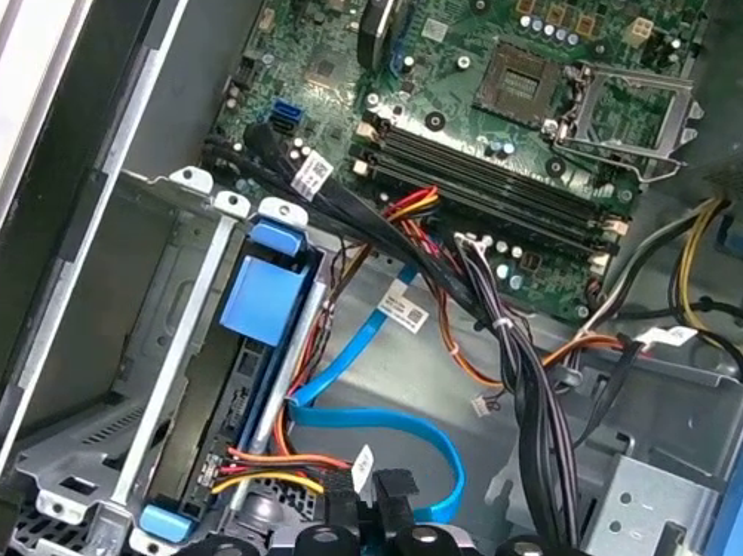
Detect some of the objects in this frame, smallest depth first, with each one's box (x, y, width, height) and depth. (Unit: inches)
1. blue plastic latch: [139, 506, 54, 37]; 7.8 in
2. blue plastic latch: [249, 219, 55, 38]; 7.9 in
3. blue plastic latch: [219, 257, 85, 90]; 8.0 in
4. black cable bundle: [457, 237, 121, 309]; 9.2 in
5. black cable bundle: [574, 337, 70, 112]; 10.5 in
6. black cable bundle: [206, 123, 276, 196]; 10.8 in
7. black RAM slot: [384, 129, 220, 98]; 13.1 in
8. black RAM slot: [384, 150, 208, 87]; 13.1 in
9. black cable bundle: [599, 215, 100, 105]; 13.2 in

